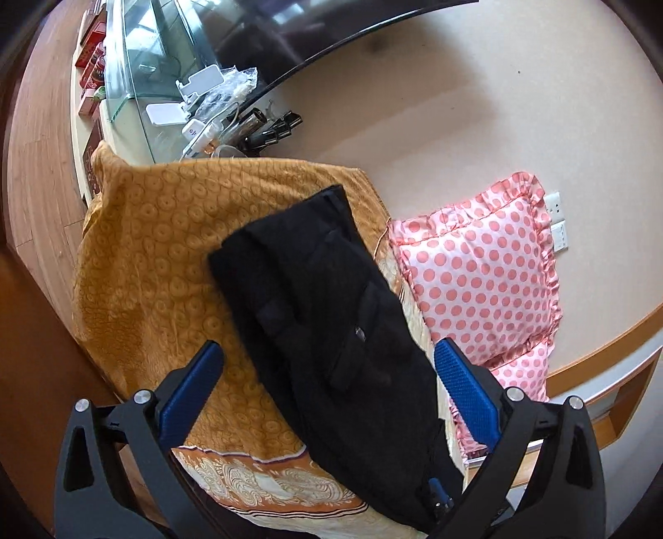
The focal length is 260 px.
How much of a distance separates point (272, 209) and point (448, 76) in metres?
0.66

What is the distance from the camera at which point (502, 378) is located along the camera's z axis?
0.62 metres

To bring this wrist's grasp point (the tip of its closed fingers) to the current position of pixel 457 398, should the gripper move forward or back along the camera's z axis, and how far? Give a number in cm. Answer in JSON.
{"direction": "back", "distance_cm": 4.7}

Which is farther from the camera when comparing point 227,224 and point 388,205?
point 388,205

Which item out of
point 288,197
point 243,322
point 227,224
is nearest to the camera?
point 243,322

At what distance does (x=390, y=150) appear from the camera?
0.61 meters

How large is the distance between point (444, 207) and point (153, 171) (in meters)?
0.62

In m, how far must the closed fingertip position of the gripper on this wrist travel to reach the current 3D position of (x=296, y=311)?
0.02

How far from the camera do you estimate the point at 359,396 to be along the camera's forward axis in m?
0.17

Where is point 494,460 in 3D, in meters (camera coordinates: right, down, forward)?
(0.039, 0.045, 0.038)

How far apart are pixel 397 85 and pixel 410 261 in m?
0.47

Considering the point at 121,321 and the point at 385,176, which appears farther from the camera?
the point at 385,176

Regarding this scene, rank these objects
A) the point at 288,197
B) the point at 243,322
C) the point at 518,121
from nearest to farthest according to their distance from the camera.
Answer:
the point at 243,322 < the point at 288,197 < the point at 518,121

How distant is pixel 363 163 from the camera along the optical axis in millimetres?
645

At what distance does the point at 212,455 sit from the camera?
17.1 cm

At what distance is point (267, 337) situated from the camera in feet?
0.41

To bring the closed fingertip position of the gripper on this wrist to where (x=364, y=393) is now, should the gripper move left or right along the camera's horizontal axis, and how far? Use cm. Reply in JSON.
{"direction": "right", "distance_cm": 2.6}

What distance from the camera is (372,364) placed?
0.20 meters

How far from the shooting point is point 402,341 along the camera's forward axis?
27.1cm

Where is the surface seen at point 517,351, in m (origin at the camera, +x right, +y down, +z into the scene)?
(0.599, 0.256, 0.626)

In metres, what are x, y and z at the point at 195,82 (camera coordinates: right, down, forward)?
(-0.287, -0.400, 0.371)

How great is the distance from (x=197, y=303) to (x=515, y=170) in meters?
0.75

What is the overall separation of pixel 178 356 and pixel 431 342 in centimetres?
58.0

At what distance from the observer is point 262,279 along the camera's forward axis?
0.12m

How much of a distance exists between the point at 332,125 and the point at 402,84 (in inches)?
9.13

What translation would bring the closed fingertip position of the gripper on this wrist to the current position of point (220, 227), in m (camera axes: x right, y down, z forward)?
(-0.064, -0.060, 0.006)
